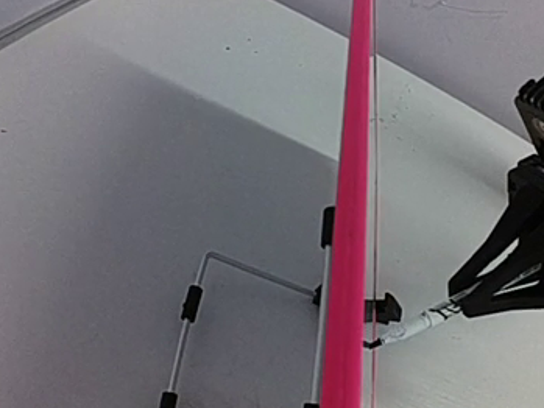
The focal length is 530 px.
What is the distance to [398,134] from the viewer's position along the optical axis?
0.630 m

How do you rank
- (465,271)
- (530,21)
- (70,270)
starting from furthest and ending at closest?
(530,21) → (70,270) → (465,271)

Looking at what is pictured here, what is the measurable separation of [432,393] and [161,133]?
1.139 ft

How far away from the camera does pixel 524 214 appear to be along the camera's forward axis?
11.06 inches

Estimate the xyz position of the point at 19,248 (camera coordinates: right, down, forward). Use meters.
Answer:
(-0.200, 0.035, 0.387)

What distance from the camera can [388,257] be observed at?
0.493m

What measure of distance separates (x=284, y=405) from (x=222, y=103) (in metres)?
0.331

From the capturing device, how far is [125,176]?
0.466 meters

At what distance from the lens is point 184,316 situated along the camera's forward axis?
38.9 centimetres

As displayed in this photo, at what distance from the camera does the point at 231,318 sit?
404 millimetres

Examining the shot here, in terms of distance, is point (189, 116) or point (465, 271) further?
point (189, 116)

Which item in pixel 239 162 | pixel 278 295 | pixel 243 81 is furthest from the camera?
pixel 243 81

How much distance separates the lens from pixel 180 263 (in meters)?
0.423

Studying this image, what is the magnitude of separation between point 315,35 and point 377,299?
441mm

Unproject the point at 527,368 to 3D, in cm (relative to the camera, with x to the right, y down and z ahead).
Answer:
(24.0, 16.1, 44.9)

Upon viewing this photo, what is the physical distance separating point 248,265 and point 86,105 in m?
0.235

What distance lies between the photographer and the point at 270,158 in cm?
53.5

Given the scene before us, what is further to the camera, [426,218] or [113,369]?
[426,218]

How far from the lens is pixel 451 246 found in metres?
0.527

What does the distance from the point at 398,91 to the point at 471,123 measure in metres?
0.116

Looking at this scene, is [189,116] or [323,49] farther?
[323,49]

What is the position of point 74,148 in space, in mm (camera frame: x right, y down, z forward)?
(-184, -49, 468)

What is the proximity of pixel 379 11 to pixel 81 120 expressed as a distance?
0.494 meters
